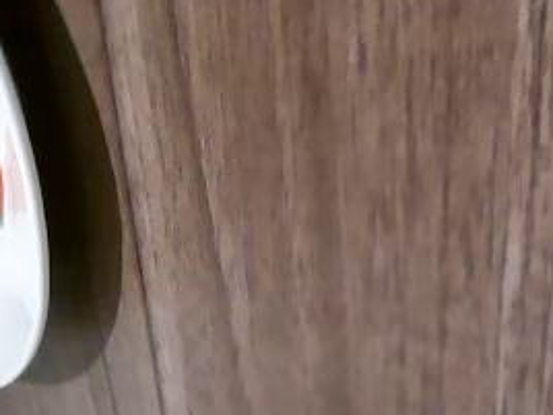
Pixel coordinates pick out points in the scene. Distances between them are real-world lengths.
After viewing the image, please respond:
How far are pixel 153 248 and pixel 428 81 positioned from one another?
10.1 centimetres

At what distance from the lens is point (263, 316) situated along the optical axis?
176mm

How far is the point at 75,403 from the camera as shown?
0.27 metres

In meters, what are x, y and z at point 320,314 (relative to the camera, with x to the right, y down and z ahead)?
(0.010, 0.024, 0.161)

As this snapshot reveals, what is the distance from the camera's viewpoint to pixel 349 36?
0.13 m

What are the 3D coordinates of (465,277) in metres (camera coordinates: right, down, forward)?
(0.035, 0.013, 0.131)

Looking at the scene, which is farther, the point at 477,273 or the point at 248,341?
the point at 248,341

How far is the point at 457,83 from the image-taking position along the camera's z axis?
0.12 m

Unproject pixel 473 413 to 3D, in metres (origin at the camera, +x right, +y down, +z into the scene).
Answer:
(0.040, 0.042, 0.138)

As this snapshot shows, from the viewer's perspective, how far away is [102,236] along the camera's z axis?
0.704 ft

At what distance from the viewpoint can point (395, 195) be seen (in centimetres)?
13.7

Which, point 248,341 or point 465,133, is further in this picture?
point 248,341

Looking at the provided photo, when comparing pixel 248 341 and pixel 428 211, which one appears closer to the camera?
pixel 428 211

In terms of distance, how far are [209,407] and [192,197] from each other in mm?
64

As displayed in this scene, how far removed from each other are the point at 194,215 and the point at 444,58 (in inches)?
3.24

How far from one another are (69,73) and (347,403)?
0.11 metres

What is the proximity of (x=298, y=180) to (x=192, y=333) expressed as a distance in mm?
67

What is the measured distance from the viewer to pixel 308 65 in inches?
5.61

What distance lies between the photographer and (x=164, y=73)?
0.17 m

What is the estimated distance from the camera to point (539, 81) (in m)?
0.11

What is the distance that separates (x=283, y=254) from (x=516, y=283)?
58mm
